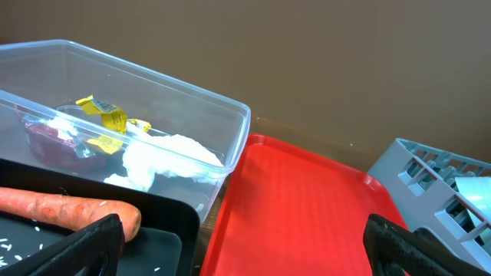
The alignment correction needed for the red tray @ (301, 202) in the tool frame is 8.7 cm to the right and 19.1 cm down.
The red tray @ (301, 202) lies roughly 31.8 cm from the fingertips.
